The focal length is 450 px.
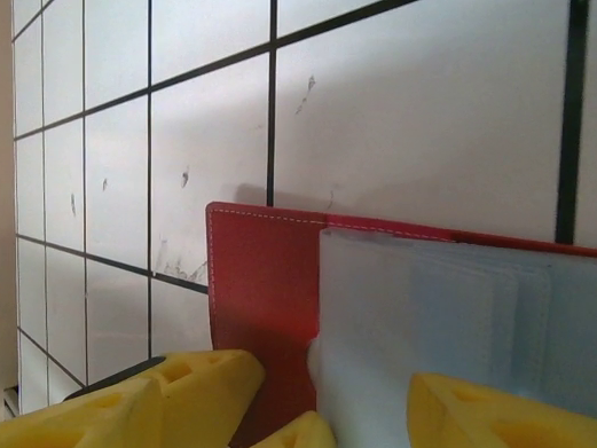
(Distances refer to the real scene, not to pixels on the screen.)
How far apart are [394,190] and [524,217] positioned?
36 mm

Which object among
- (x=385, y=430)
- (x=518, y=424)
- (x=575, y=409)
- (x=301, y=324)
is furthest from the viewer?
(x=301, y=324)

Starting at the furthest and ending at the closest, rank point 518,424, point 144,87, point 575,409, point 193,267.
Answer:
point 144,87
point 193,267
point 575,409
point 518,424

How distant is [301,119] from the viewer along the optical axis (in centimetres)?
16.1

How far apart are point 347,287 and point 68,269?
11.30 inches

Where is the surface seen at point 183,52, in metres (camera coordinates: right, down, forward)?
(-0.055, -0.082, 0.215)

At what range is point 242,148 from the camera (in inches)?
7.29

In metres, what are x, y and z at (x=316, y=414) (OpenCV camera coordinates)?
(0.005, 0.057, 0.135)

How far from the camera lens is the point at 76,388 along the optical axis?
34.0cm

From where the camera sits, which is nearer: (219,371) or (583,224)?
(583,224)

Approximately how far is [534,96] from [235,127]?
0.375 feet

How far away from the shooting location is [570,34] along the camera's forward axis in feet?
0.337

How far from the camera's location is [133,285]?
260 millimetres

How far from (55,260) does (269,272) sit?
0.280 m

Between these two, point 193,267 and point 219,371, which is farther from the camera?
point 193,267

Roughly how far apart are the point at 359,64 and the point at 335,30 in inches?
0.66

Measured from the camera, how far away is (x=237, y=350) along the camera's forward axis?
0.567ft

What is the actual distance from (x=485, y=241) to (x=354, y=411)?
61 mm

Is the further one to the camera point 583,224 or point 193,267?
point 193,267

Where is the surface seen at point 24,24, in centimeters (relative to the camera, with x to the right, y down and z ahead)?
(-26.2, -19.1, 41.9)

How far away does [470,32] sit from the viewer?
0.118 m

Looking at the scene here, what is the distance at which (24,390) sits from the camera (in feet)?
1.490

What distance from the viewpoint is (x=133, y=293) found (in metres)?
0.261
